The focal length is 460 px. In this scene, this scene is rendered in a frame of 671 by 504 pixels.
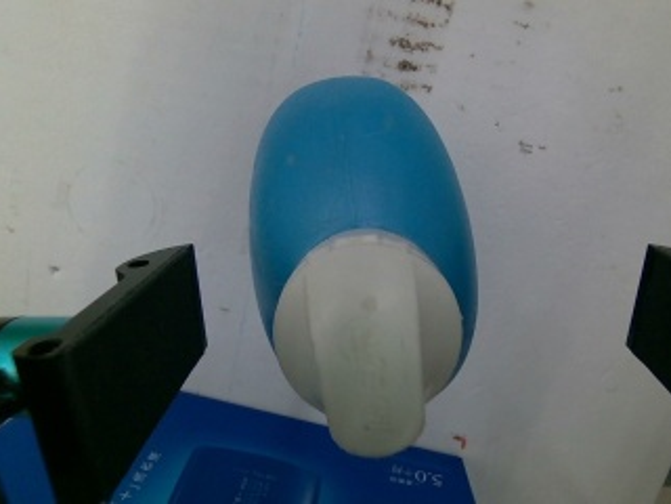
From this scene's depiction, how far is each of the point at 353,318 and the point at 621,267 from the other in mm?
253

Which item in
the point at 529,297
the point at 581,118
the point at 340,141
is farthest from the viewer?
the point at 529,297

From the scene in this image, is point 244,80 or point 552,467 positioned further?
point 552,467

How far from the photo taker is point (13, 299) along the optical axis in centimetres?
28.5

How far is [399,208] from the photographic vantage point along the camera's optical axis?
90 millimetres

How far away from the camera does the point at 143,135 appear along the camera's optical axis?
259 mm

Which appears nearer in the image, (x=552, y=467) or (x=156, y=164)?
(x=156, y=164)

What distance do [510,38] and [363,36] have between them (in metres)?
0.079

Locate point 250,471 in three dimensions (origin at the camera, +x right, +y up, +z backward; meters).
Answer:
(-0.043, -0.114, -0.240)

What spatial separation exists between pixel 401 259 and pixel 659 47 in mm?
254

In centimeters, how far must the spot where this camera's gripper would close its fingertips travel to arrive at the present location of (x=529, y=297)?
18.3

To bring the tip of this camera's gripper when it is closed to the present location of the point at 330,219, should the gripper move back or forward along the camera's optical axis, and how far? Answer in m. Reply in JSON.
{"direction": "back", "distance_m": 0.022}

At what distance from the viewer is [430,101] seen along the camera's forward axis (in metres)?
0.245

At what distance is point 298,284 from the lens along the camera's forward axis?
79 millimetres

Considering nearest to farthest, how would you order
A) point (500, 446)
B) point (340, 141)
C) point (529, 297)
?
1. point (340, 141)
2. point (529, 297)
3. point (500, 446)

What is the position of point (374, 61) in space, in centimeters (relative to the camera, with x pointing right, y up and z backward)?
(2.1, 10.2, -24.2)

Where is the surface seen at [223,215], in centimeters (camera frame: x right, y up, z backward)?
(-6.3, 2.1, -26.6)

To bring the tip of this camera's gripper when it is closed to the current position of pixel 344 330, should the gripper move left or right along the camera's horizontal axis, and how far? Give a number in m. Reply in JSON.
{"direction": "left", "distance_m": 0.018}

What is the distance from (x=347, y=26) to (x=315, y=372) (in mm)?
216

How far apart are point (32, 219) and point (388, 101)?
0.251 meters

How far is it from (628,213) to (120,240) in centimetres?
29.6

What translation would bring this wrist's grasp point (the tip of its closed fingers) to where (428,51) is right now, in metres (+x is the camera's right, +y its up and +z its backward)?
(0.030, 0.115, -0.127)

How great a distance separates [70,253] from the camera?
0.277 metres

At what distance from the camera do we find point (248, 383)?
0.288 m

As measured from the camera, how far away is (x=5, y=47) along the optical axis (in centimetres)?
25.3

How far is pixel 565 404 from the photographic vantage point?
27.9cm

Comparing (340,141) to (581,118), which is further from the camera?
(581,118)
